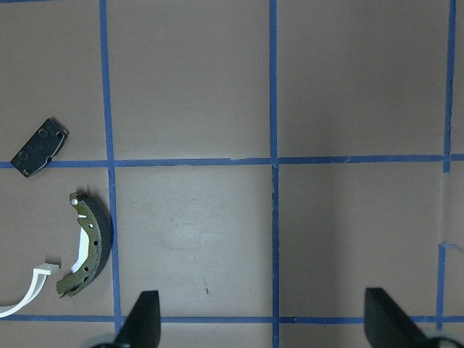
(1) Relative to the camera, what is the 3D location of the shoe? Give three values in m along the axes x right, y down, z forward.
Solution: (-0.203, 0.097, 0.480)
